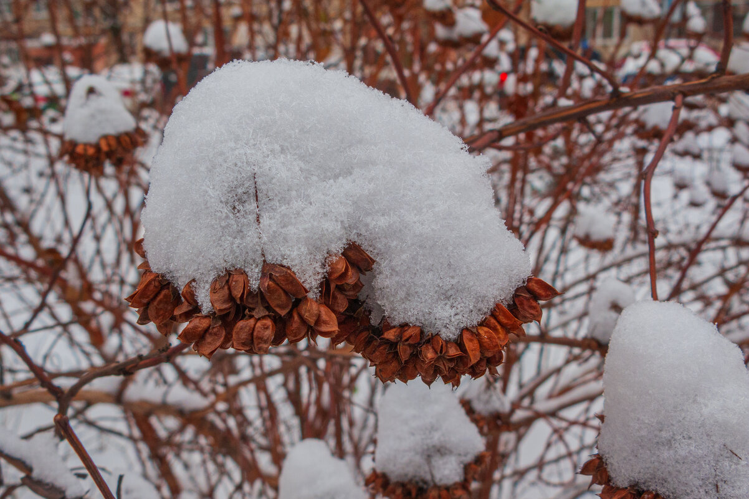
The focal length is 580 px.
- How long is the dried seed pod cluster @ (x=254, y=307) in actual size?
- 45 millimeters
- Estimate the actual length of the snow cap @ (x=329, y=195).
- 87 millimeters
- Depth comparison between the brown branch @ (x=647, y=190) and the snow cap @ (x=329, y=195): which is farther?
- the brown branch
